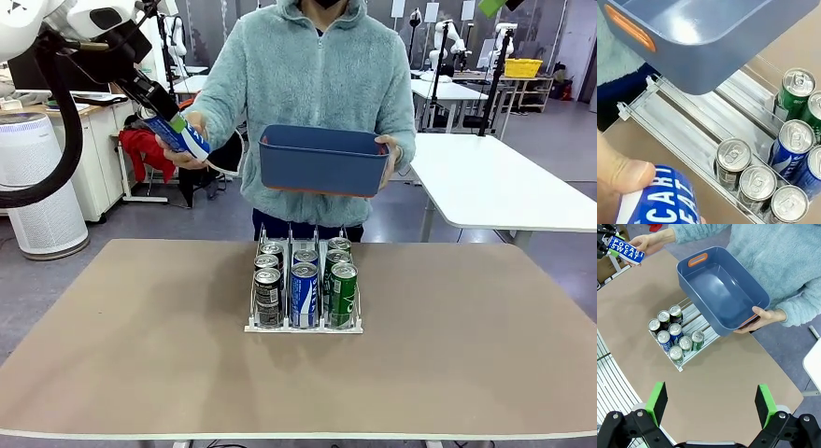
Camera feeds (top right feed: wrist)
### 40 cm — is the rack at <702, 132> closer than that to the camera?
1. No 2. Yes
1.

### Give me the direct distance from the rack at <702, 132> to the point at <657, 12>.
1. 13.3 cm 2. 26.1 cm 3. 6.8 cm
2.

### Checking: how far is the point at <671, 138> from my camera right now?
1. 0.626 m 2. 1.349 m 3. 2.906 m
1.

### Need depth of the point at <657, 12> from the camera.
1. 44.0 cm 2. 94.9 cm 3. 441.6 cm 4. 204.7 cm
1.

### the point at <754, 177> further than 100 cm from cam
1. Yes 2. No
2.

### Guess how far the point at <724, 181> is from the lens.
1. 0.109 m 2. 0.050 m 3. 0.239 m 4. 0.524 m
4.

